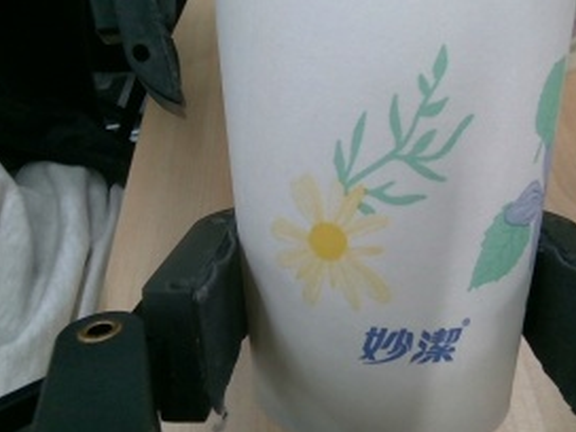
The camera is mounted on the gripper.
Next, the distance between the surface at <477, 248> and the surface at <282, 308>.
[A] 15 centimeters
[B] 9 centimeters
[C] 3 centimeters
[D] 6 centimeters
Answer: C
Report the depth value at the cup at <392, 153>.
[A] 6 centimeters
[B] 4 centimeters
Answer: A
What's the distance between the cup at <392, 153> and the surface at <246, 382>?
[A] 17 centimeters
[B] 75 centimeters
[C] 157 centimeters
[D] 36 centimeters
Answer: A
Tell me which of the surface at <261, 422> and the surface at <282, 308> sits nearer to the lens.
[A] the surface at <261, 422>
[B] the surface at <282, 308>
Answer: B
